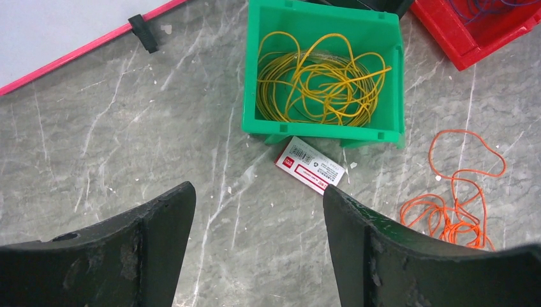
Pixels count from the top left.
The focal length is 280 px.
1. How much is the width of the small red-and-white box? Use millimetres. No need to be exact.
37mm.
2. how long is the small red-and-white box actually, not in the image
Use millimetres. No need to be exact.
69mm.
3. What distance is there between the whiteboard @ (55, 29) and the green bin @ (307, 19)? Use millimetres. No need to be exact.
232mm.
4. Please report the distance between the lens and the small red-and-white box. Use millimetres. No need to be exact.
296mm.
